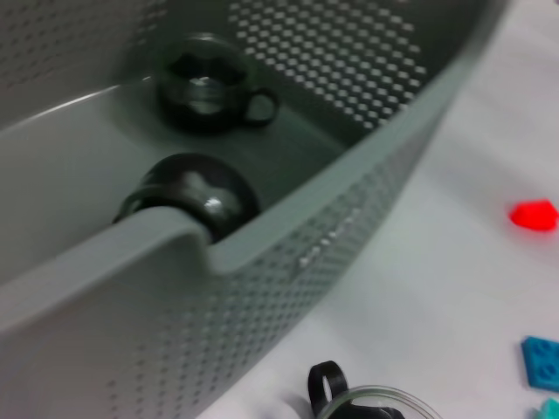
Relative to the point at 70,178, how far back does the small dark cup seen at 208,85 sit? about 7.8 centimeters
Estimate, in the real 3D scene, the distance from the point at 70,178 to the point at 139,292. about 25.5 centimeters
I want to know how far the point at 139,292 is from the camera. about 13.6 centimeters
how far is the small dark cup seen at 208,85 from the point at 479,272 in real life about 25.8 centimeters
